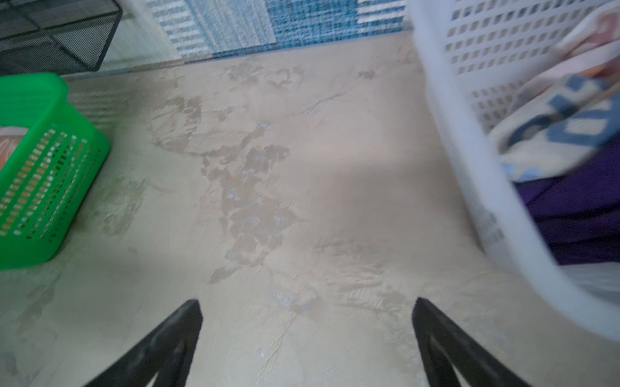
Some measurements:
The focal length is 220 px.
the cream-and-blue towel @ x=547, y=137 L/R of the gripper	right
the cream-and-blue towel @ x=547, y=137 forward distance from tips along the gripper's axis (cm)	9.4
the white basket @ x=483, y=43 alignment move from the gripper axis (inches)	right 7.3; up 4.5
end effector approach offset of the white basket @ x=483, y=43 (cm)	20.2
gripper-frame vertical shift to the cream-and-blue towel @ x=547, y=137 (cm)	up 4.9
